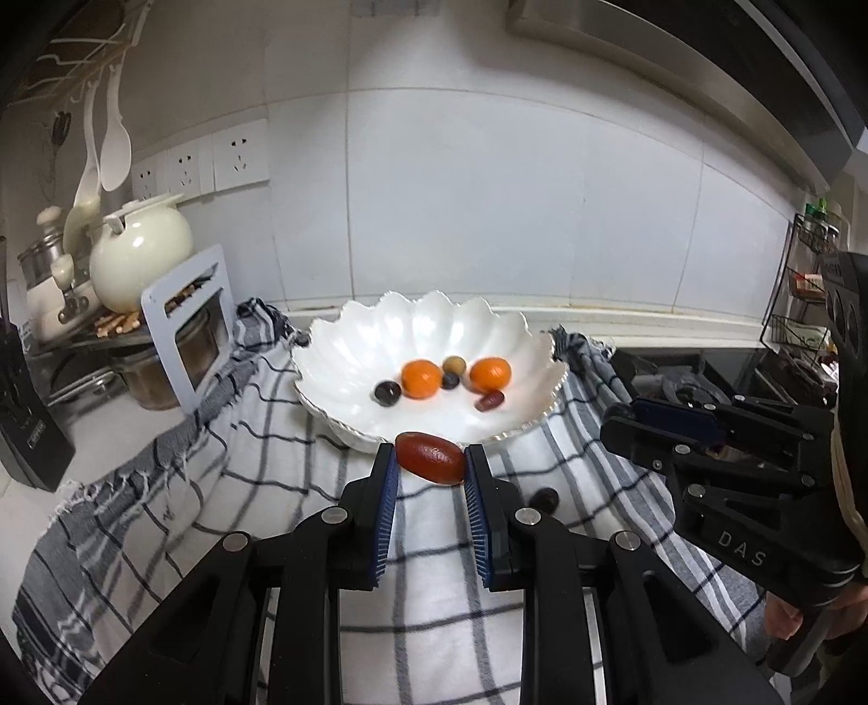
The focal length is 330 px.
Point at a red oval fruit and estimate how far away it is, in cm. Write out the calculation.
Location: (431, 456)
Edge pixels: (423, 478), (437, 436)
Span in pixels = sqrt((437 - 423)^2 + (478 - 436)^2) = 44 px
Physical span: about 1.7 cm
Distance = focal length * physical span / span in pixels = 330 * 1.7 / 44 = 12.8 cm
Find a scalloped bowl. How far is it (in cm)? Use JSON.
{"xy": [347, 336], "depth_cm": 40.5}
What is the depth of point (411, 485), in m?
0.281
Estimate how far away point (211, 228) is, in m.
0.379
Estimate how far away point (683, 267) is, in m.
0.477
